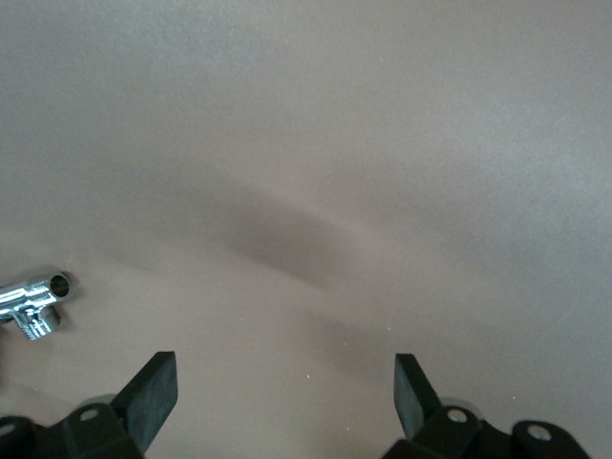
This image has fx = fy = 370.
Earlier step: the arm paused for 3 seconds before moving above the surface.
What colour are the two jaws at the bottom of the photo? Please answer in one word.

Black

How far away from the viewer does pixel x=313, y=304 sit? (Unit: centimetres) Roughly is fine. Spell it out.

twenty-three centimetres

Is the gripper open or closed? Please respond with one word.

Open

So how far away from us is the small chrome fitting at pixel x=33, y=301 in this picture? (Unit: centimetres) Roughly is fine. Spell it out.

twenty-three centimetres

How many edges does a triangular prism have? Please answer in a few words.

Nine edges

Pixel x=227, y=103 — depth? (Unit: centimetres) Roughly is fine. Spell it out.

twenty centimetres

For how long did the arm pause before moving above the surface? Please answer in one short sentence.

The arm paused for 3 seconds.

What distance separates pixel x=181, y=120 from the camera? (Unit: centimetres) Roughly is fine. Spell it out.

twenty centimetres

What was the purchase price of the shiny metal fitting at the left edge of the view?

The price of the fitting cannot be determined from the photo.

